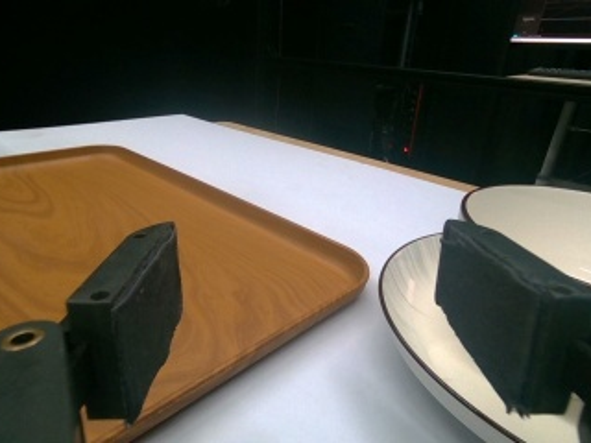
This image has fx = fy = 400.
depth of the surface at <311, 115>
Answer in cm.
169.7cm
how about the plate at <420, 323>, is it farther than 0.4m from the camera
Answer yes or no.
no
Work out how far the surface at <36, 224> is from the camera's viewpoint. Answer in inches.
11.2in
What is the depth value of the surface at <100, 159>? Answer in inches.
17.4in
